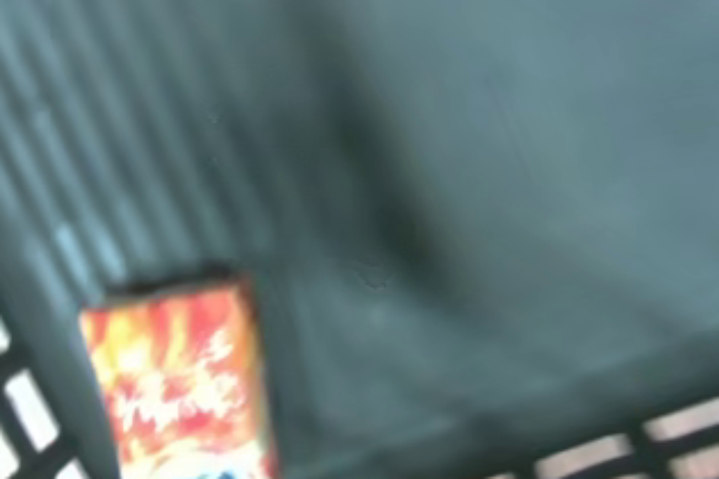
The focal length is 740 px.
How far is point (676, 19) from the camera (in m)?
0.226
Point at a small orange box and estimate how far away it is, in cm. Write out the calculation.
Location: (172, 347)
Endpoints: (107, 417), (264, 386)
Size in pixels = √((264 - 107)² + (417 - 386)²) = 160 px
Physical size ≈ 5.2 cm
Depth = focal length · physical size / size in pixels = 740 · 5.2 / 160 = 24.1 cm
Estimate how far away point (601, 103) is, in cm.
23.4
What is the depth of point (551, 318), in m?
0.251
